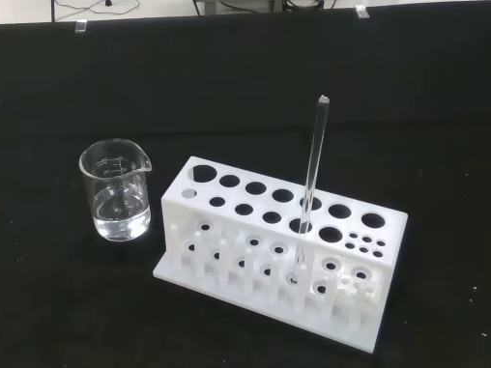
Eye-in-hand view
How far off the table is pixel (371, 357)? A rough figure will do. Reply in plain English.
Its height is 0 centimetres.

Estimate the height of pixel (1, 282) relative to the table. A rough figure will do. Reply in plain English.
Its height is 0 centimetres.

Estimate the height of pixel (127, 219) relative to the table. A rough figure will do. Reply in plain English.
Its height is 3 centimetres.

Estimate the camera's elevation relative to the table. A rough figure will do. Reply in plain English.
The camera is at 50 centimetres.

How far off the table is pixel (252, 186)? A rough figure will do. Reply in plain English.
Its height is 8 centimetres.

